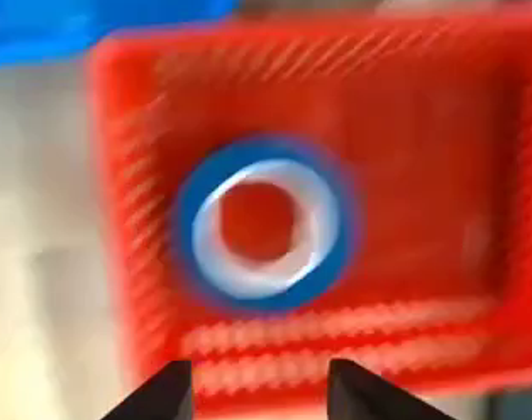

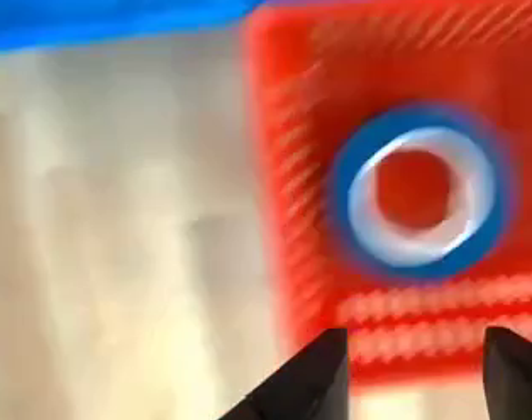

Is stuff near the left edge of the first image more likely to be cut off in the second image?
no

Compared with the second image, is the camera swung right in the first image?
yes

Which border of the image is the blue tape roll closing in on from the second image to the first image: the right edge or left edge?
left edge

